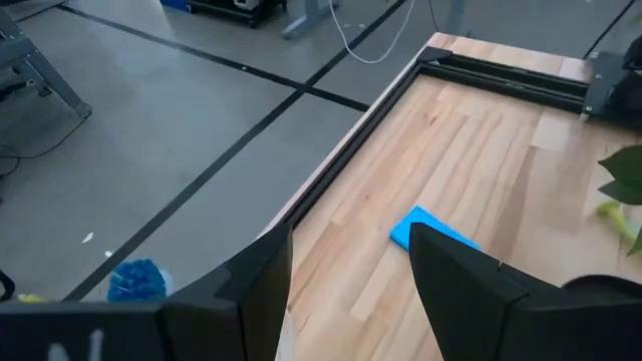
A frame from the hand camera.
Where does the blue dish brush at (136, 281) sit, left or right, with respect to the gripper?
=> Left
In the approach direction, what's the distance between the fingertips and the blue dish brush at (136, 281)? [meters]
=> Around 0.106 meters
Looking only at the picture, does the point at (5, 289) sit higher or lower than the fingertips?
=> Lower
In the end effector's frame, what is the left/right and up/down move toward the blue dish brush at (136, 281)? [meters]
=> Left 0.151 meters and down 0.097 meters
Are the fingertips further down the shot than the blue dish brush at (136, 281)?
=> No
